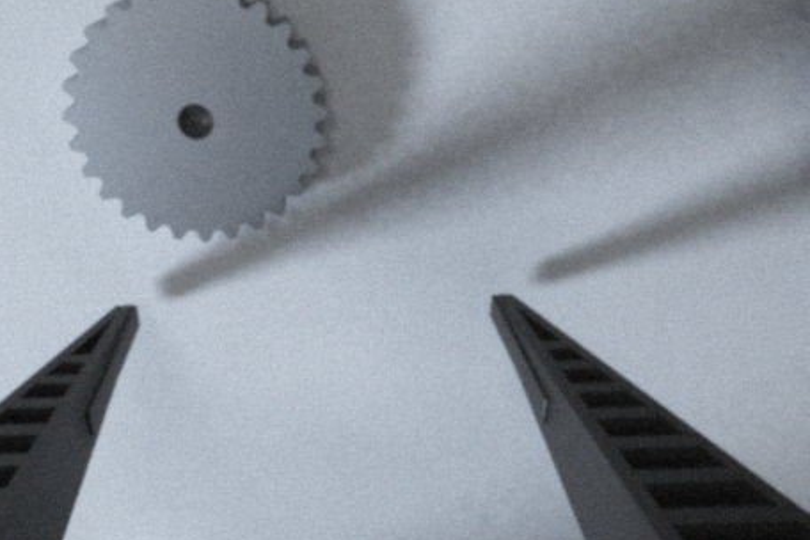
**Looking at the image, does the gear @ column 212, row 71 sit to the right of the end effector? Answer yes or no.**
no

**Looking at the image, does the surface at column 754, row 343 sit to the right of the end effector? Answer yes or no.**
yes

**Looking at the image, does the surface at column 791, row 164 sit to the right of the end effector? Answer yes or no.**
yes

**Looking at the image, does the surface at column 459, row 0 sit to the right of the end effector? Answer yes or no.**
yes

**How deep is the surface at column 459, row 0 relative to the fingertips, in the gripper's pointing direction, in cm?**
The surface at column 459, row 0 is 0.6 centimeters ahead.

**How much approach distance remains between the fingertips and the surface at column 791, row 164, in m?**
Approximately 0.007 meters.

